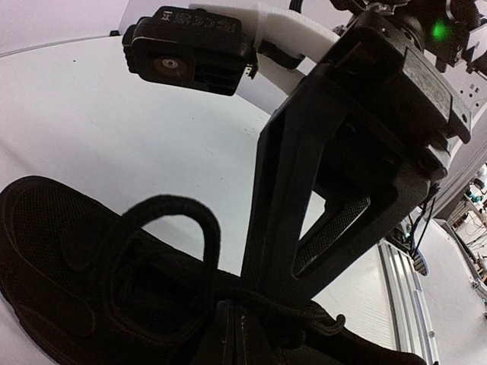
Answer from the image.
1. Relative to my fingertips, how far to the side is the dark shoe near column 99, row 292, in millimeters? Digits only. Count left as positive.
58
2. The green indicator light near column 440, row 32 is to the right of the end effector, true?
yes
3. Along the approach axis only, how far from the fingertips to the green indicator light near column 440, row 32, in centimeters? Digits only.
9.0
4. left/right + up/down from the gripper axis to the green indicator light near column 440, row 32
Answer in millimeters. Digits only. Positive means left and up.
[-139, 126]
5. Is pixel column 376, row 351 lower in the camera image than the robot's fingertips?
yes
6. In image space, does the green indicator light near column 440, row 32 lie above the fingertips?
yes
